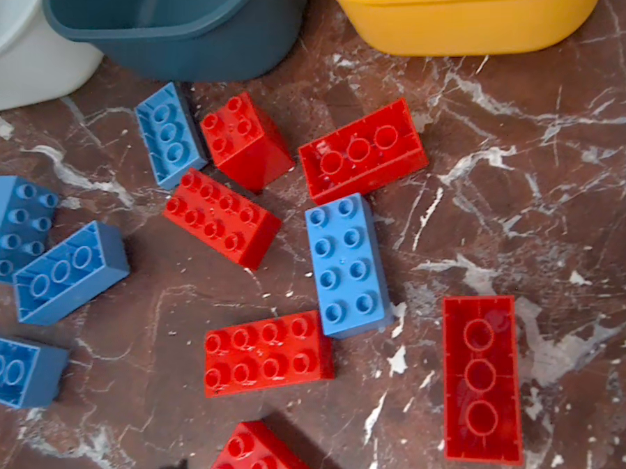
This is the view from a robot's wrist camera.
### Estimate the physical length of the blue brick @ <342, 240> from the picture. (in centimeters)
6.5 cm

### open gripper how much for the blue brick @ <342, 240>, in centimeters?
3.3 cm

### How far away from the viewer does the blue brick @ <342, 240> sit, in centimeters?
23.7 cm

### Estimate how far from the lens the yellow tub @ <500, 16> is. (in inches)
8.9 in

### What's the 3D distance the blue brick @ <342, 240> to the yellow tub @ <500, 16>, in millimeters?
127 mm

